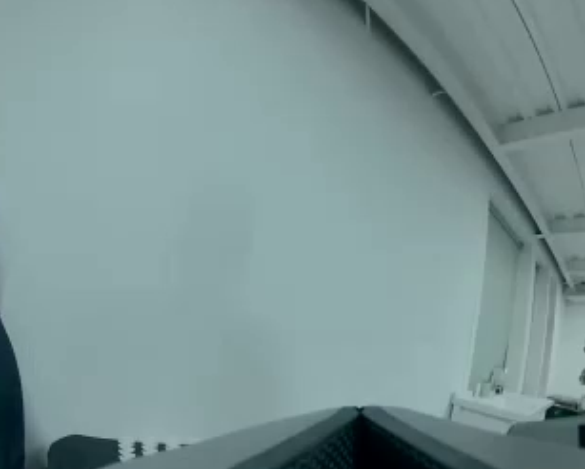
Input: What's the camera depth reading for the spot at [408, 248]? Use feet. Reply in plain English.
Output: From the viewpoint of this photo, the spot at [408, 248] is 4.4 feet away.
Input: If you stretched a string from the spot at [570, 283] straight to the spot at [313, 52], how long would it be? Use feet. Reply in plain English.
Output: The 3D distance between the spot at [570, 283] and the spot at [313, 52] comes to 17.8 feet.
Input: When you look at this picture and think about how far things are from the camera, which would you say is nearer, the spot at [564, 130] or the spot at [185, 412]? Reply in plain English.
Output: The nearer to the camera, of the spot at [564, 130] and the spot at [185, 412], is the spot at [185, 412].
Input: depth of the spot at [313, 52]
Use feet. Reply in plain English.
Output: The spot at [313, 52] appears at a camera distance of 3.8 feet.
